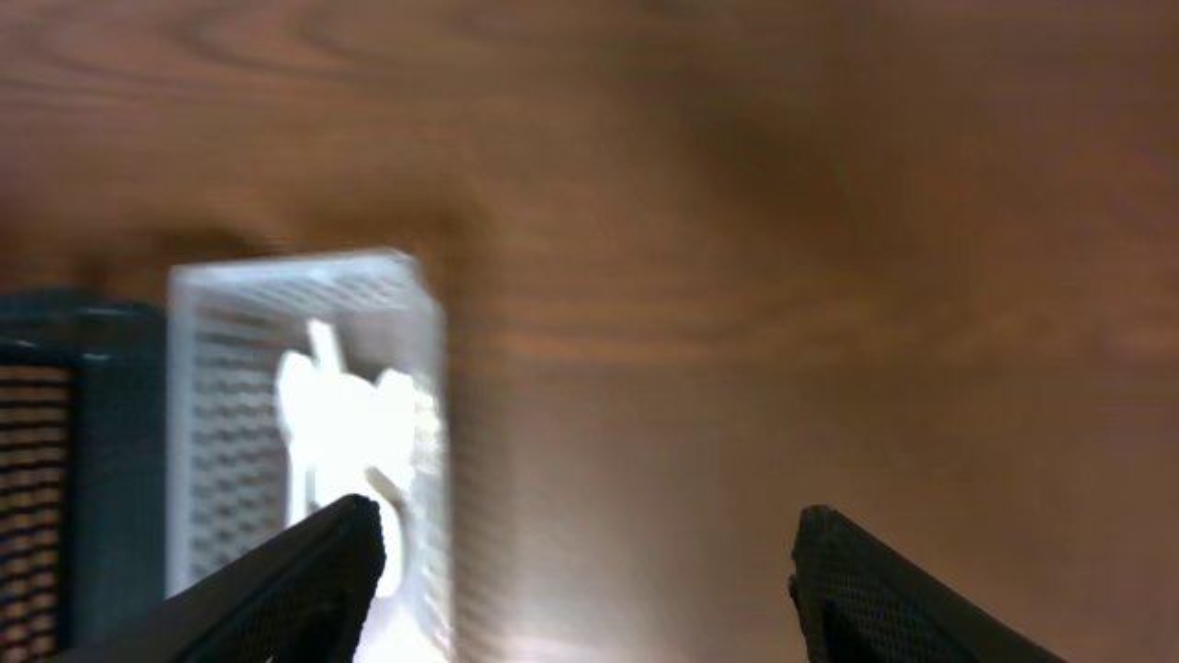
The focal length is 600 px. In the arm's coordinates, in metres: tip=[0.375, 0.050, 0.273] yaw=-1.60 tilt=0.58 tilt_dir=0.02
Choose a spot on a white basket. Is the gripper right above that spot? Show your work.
White basket: at (244, 304)
Going straight down, the gripper lands at: (601, 450)
Error right in the picture ~ -0.208 m
Error up in the picture ~ 0.085 m
Picture right, in the arm's axes = (cos(yaw), sin(yaw)) = (cos(-1.60), sin(-1.60)) = (-0.029, -1.000)
Picture up, in the arm's axes = (-sin(yaw), cos(yaw)) = (1.000, -0.029)
Move = error right * picture right + error up * picture up = -0.208 * (-0.029, -1.000) + 0.085 * (1.000, -0.029) = (0.091, 0.206) m
New position = tip + move = (0.375, 0.050) + (0.091, 0.206) = (0.466, 0.256) m
Distance to move = sqrt(0.091**2 + 0.206**2) = 0.225 m
Lined up (within 0.02 m)? 0.225 >= 0.02, so no
